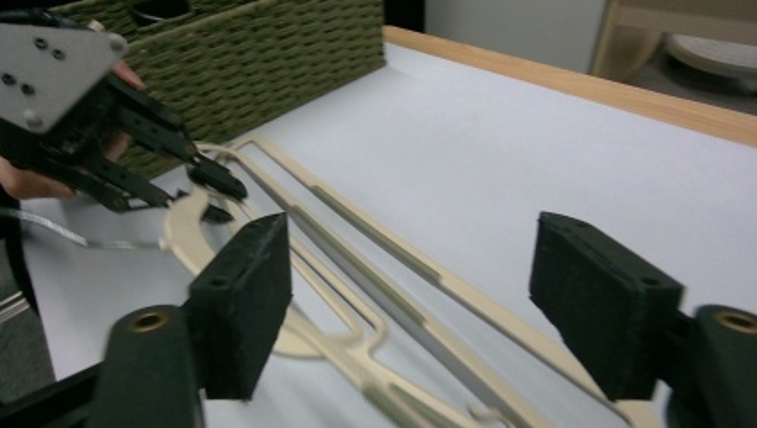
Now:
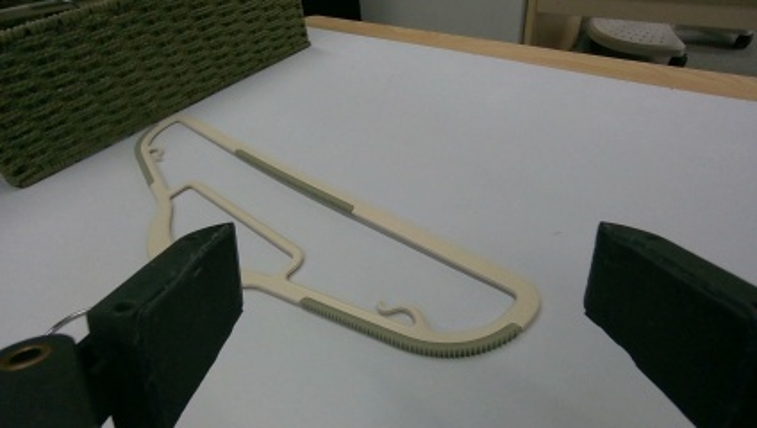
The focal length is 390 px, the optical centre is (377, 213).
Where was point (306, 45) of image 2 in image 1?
[382, 64]
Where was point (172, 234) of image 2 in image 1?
hidden
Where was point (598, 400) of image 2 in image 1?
out of view
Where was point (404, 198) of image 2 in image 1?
[494, 271]
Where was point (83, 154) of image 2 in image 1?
[160, 170]
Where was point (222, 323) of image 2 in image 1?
on the gripper
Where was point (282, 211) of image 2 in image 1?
[362, 267]
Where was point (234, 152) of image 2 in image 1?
[311, 187]
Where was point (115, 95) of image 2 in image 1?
[195, 114]
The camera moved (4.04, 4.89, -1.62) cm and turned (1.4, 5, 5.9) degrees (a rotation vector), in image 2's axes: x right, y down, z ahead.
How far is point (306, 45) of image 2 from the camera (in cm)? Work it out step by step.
Match in image 1: (382, 64)
Lens distortion: small
With the camera's turn undone = (382, 64) rotated by (-1.4, -5, -5.9) degrees = (333, 76)
Parallax in y = 76 - 45 = 31 px
Pixels from centre = 76 - 213 = -137 px
Depth = (focal length * move down - pixels from centre * move ahead) / parallax = (390 * 4.89 - (-137) * (-1.62)) / 31 = (1907.1 - 221.94) / 31 = 1685.16 / 31 = 54.4 cm
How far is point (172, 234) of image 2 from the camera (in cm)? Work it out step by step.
Match in image 1: hidden, so can't triangulate
Depth by eye: about 28.7 cm
